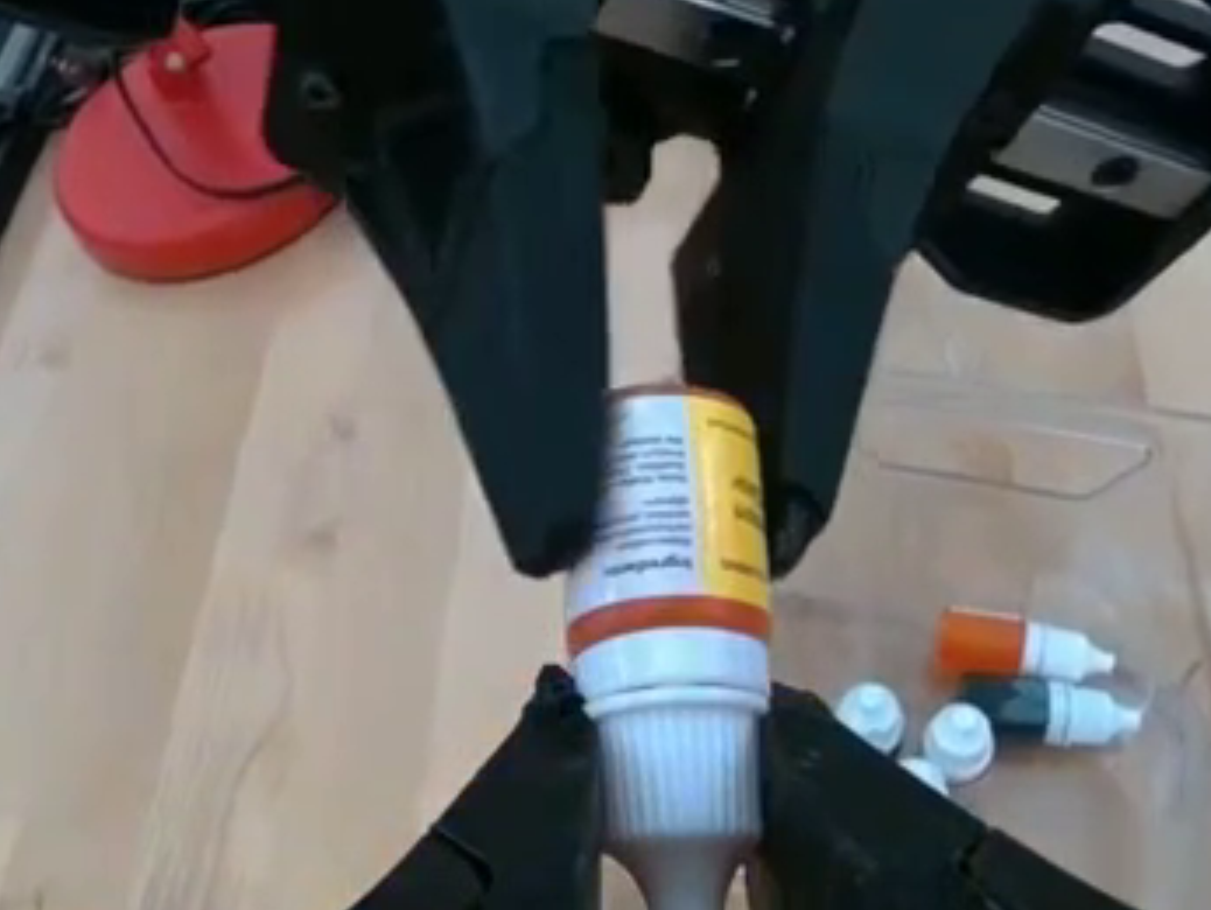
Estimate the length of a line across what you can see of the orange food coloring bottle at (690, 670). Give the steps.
Actual span ≈ 1.7 cm
Edge pixels: (567, 664), (766, 674)
Span in the image = √((766 - 567)² + (674 - 664)²) = 199 px
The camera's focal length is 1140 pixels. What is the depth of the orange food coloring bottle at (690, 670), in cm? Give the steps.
Depth = focal length · actual span / span in the image = 1140 · 1.7 / 199 = 9.7 cm
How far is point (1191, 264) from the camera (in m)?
0.395
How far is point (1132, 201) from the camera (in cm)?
16.7
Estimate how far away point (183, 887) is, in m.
0.352
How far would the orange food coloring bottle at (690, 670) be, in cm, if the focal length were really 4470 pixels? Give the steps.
Depth = focal length · actual span / span in the image = 4470 · 1.7 / 199 = 38.2 cm
